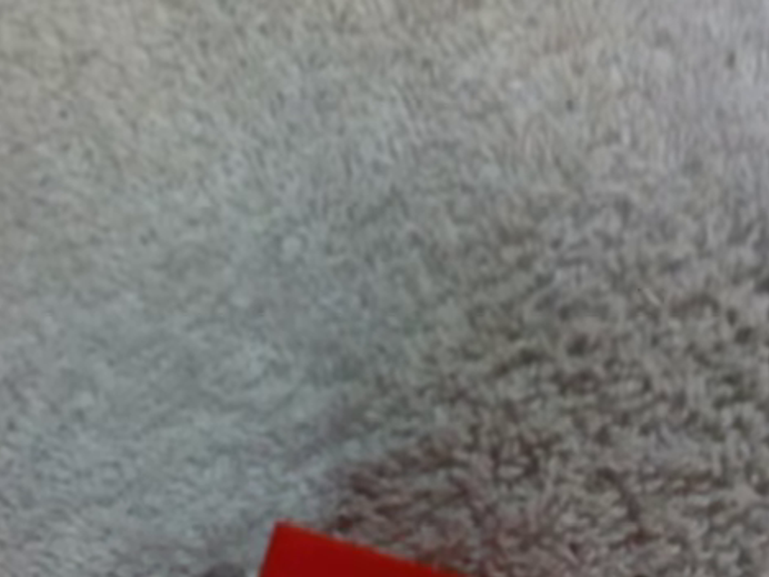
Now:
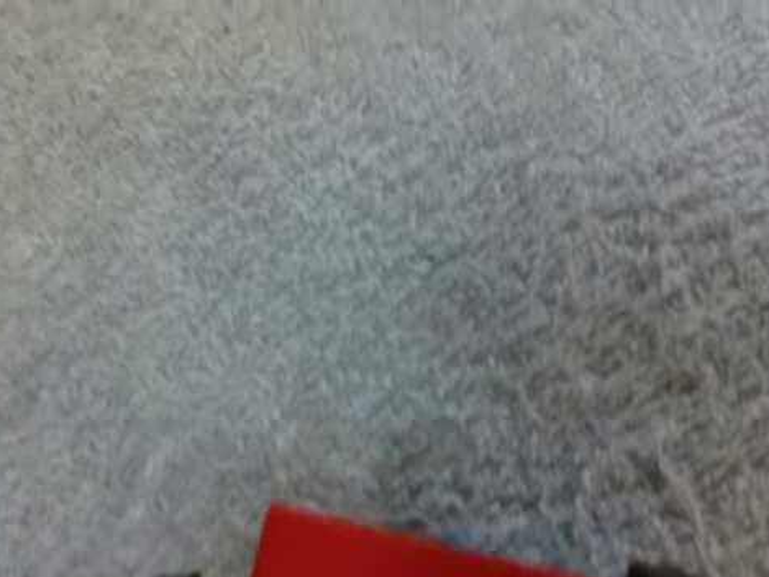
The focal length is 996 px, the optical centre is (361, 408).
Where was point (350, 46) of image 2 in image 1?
[744, 154]
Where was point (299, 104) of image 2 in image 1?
[663, 222]
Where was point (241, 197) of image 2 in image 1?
[566, 340]
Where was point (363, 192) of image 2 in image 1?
[741, 361]
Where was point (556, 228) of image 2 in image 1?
out of view
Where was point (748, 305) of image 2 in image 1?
out of view
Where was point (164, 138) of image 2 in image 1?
[467, 240]
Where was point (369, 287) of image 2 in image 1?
[738, 500]
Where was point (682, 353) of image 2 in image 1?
out of view
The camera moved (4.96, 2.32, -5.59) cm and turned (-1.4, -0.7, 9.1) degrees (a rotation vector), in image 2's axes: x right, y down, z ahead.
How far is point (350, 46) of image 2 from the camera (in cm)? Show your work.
Match in image 1: (744, 154)
Lens distortion: small
With the camera's turn undone = (744, 154) rotated by (1.4, 0.7, -9.1) degrees = (713, 68)
Disparity in x = 713 − 350 = 363 px
Pixels from centre = 713 − 361 = 352 px
Depth = (focal length × move right − pixels from centre × move ahead) ÷ disparity = (996 × 4.96 − 352 × (-5.59)) ÷ 363 = (4940.16 − (-1967.68)) ÷ 363 = 6907.84 ÷ 363 = 19.0 cm
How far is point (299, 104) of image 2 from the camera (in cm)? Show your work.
Match in image 1: (663, 222)
Lens distortion: small
With the camera's turn undone = (663, 222) rotated by (1.4, 0.7, -9.1) degrees = (642, 149)
Disparity in x = 642 − 299 = 343 px
Pixels from centre = 642 − 361 = 281 px
Depth = (focal length × move right − pixels from centre × move ahead) ÷ disparity = (996 × 4.96 − 281 × (-5.59)) ÷ 343 = (4940.16 − (-1570.79)) ÷ 343 = 6510.95 ÷ 343 = 19.0 cm
